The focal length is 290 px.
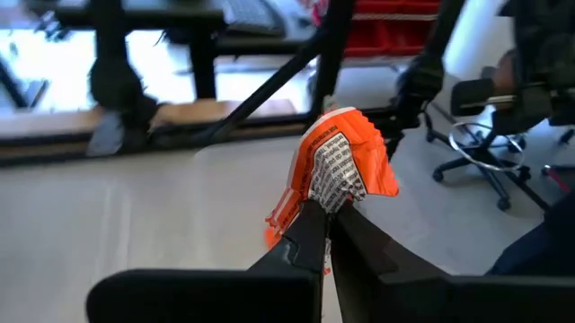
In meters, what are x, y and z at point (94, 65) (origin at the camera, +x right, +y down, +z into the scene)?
(-0.307, -0.156, 0.452)

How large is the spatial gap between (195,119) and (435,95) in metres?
0.544

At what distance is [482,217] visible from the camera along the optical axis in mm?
1633

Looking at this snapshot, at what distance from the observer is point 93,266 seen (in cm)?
40.0

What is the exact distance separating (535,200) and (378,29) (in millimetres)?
1667

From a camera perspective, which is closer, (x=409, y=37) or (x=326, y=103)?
(x=326, y=103)

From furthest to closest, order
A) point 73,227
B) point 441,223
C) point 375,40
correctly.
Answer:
1. point 375,40
2. point 441,223
3. point 73,227

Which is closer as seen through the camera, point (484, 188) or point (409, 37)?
point (484, 188)

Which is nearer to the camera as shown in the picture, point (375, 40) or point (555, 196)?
point (555, 196)

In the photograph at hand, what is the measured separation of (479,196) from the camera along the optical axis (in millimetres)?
1748

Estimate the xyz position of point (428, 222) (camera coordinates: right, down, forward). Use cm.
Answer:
(74.9, 31.9, 157.3)

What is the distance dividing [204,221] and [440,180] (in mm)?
1740

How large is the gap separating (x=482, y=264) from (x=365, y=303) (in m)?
1.704

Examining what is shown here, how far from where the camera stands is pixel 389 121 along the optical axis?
2.394 feet

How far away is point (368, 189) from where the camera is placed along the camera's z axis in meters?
0.100

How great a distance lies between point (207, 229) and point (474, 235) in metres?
1.578

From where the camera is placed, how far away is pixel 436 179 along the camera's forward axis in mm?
1825

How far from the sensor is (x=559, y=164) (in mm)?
1936

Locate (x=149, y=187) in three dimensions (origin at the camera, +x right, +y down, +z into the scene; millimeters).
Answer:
(-247, 40, 509)

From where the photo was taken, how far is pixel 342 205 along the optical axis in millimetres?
97

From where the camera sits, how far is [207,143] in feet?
1.926

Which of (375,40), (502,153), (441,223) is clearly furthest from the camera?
(375,40)

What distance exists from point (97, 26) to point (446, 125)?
2.513 m
